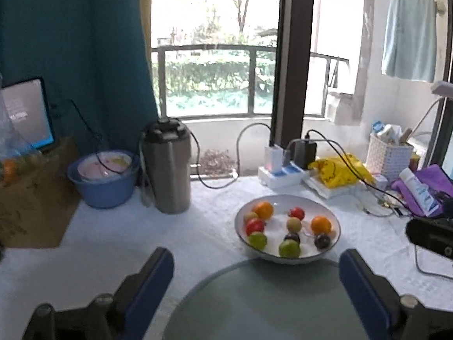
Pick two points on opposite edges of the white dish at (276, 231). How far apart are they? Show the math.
Physical size ~ 17.6 cm
Edge pixels: (235, 229), (340, 229)
Size in pixels = 340 - 235 = 105 px
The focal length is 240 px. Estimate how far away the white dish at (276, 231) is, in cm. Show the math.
Depth = focal length * physical size / size in pixels = 240 * 17.6 / 105 = 40.2 cm
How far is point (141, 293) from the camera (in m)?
0.080
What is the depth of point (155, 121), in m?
0.393
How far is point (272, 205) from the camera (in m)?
0.440
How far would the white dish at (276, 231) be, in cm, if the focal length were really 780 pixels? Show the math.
Depth = focal length * physical size / size in pixels = 780 * 17.6 / 105 = 130.7 cm
